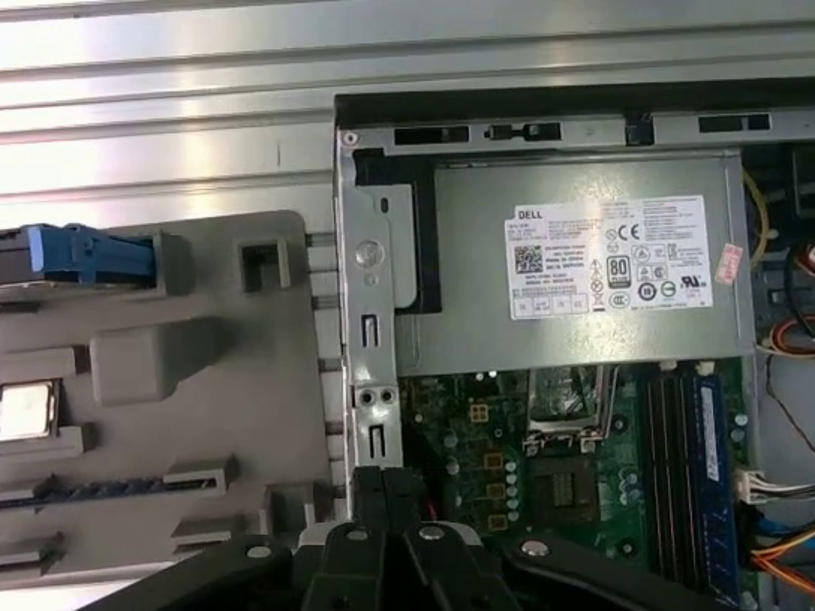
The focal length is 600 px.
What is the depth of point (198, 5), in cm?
38.4
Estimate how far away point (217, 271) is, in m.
0.370
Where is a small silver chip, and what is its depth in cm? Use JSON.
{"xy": [27, 405], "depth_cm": 35.5}
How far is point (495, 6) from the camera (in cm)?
38.8
